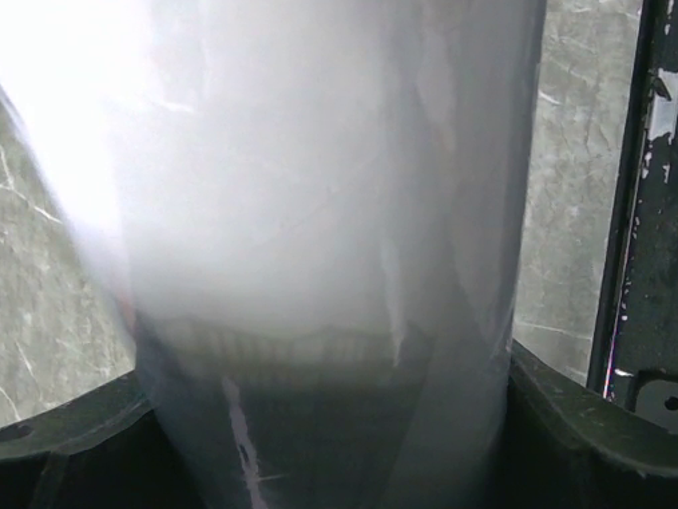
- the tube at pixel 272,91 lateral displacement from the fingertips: Left: 0.2 inches
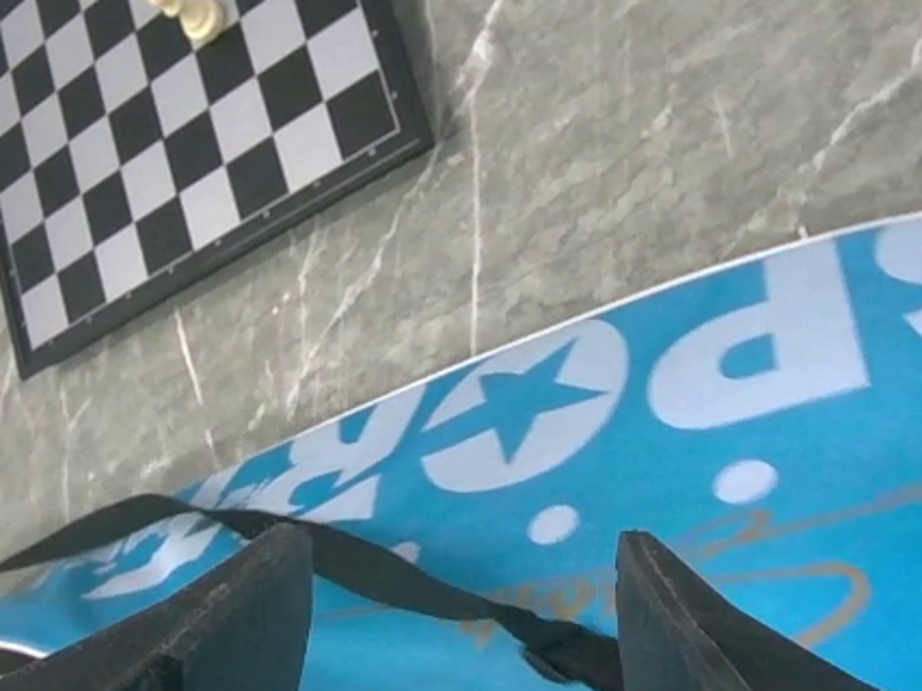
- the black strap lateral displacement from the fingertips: Left: 1.2 inches
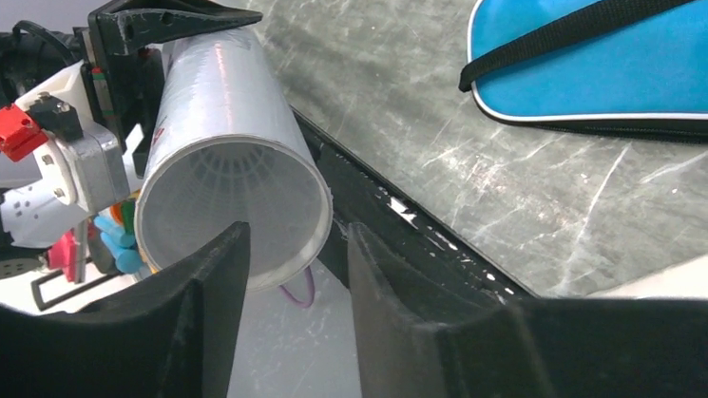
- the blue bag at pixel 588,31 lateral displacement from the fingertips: Right: 6.8 inches
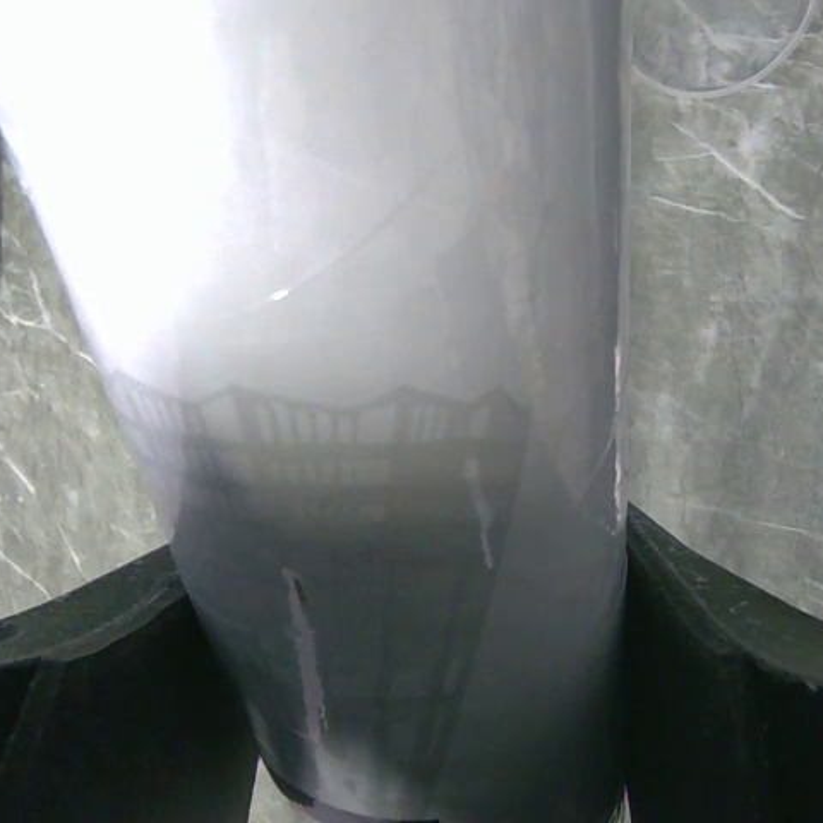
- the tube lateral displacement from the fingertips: Left: 0.2 inches
